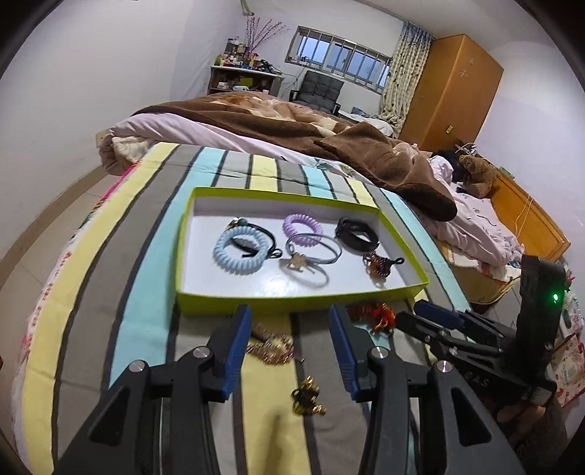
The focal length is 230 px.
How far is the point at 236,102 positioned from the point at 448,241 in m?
1.06

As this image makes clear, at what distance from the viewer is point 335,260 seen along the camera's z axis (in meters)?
0.26

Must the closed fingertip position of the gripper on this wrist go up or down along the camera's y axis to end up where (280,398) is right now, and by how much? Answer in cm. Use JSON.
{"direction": "down", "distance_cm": 7.5}

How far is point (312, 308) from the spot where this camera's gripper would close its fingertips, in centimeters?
7.4

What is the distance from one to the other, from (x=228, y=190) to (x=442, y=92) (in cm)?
221.2

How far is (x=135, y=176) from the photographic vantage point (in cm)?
27.4

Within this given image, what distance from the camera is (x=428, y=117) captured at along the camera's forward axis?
59.72 inches

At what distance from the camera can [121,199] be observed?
232 millimetres

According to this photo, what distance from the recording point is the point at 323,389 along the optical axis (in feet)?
0.51

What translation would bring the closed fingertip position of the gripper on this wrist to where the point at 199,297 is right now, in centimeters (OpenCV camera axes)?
(-6.4, -0.2, 2.0)

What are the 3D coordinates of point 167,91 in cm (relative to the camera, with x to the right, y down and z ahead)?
(-96.1, -126.4, 124.7)

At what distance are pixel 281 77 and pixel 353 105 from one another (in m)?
0.89

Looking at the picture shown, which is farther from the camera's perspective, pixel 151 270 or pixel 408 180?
pixel 408 180

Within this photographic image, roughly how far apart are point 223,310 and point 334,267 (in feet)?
0.46

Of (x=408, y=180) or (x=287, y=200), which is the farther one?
(x=408, y=180)

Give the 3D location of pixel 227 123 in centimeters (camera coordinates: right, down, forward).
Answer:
(-19.6, -41.3, 62.3)

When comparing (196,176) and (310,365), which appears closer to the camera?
(310,365)

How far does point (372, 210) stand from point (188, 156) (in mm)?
328

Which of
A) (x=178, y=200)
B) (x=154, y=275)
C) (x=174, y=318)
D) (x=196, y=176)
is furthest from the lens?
(x=196, y=176)

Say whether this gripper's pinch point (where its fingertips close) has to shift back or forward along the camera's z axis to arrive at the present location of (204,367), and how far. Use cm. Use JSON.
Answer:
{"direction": "back", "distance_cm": 6.0}

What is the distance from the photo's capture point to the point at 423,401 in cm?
6.1

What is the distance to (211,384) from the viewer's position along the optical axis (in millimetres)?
65

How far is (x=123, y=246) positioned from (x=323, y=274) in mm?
220

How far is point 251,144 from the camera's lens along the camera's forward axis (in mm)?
551

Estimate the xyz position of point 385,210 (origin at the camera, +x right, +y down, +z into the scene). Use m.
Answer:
(0.194, -0.084, 0.419)

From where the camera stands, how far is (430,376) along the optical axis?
2.45 inches

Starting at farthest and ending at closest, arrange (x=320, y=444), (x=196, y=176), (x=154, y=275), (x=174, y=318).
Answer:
(x=196, y=176) > (x=154, y=275) > (x=174, y=318) > (x=320, y=444)
